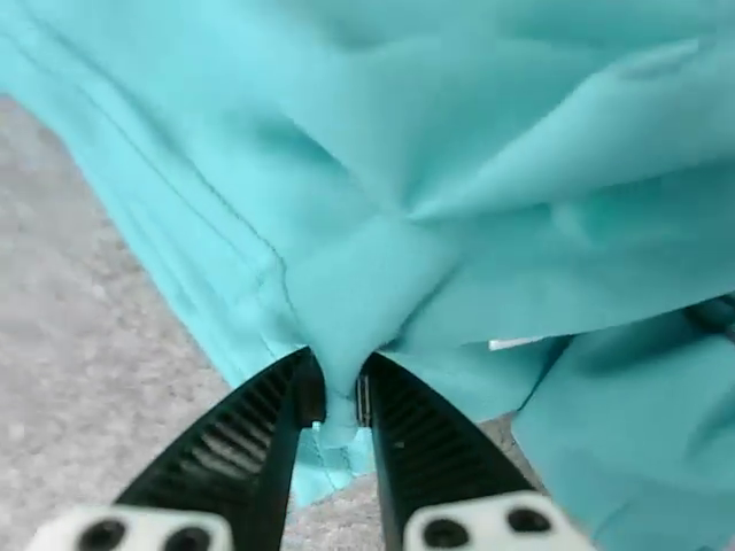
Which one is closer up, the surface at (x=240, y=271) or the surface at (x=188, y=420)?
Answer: the surface at (x=240, y=271)
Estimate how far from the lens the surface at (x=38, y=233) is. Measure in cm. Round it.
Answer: about 14 centimetres
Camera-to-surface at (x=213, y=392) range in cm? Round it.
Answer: about 16 centimetres
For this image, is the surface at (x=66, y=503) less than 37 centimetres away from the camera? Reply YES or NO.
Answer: YES
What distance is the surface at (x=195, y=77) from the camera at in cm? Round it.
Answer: about 12 centimetres
